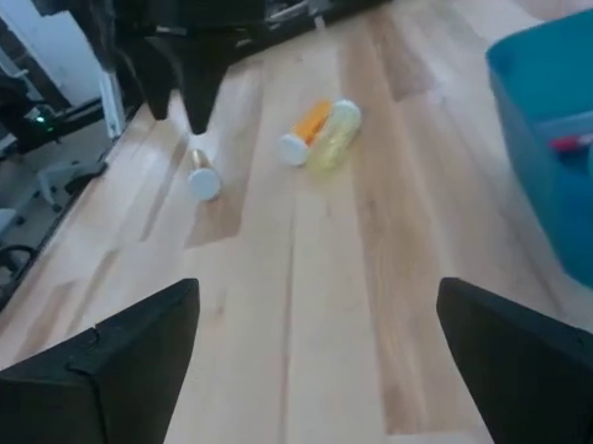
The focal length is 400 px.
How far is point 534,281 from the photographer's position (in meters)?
0.18

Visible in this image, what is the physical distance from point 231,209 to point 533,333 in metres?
0.27

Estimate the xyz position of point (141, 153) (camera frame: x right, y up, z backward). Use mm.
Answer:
(-190, 84, -482)

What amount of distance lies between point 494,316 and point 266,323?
0.16 metres

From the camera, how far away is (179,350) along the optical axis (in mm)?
89

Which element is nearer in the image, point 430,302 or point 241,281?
point 430,302

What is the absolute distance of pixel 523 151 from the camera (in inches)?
7.23

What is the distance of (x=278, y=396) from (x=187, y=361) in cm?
10.7

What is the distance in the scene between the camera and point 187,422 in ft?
0.64

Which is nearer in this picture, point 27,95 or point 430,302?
point 430,302

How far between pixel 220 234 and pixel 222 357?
0.347 feet

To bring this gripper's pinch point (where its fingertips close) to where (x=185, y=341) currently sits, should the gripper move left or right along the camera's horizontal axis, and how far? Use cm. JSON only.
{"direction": "left", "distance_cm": 3.2}

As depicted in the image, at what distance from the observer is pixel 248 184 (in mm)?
335

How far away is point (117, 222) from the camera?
37.8cm

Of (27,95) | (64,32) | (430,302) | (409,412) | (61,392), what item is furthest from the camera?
(64,32)

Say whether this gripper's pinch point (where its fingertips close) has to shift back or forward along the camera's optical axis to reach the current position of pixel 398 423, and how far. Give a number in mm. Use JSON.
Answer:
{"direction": "forward", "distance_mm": 51}

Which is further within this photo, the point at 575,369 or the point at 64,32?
the point at 64,32

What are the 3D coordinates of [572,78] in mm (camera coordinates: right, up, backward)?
(146, 76, -217)

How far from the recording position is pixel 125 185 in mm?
434

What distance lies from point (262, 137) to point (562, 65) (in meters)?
0.24

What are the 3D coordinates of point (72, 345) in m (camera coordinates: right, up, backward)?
(-0.038, -0.021, -0.065)

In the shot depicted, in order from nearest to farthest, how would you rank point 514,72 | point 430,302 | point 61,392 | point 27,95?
point 61,392
point 430,302
point 514,72
point 27,95

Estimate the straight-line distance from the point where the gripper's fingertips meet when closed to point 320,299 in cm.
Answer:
11.4

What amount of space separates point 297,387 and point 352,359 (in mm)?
29

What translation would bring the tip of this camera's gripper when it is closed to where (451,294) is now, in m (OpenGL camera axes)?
(0.032, 0.001, 0.009)

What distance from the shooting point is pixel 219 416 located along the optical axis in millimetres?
192

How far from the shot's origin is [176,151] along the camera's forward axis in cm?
44.6
